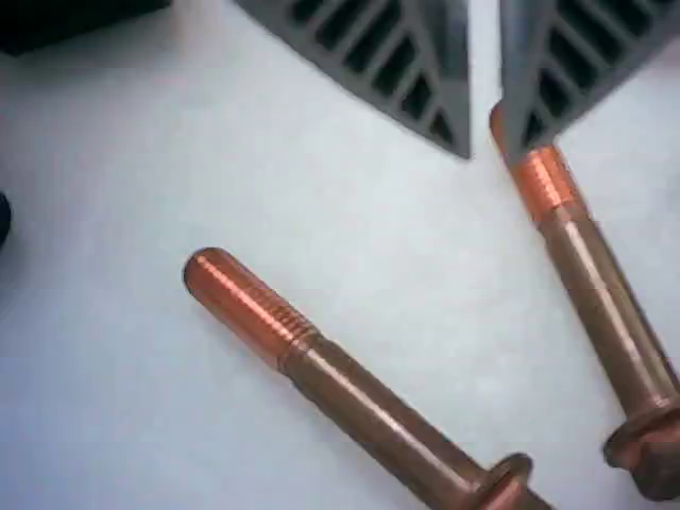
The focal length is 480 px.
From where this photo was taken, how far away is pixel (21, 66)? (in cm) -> around 16 cm
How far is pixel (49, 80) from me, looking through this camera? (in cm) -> around 17 cm
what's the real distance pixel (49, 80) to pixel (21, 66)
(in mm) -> around 10 mm
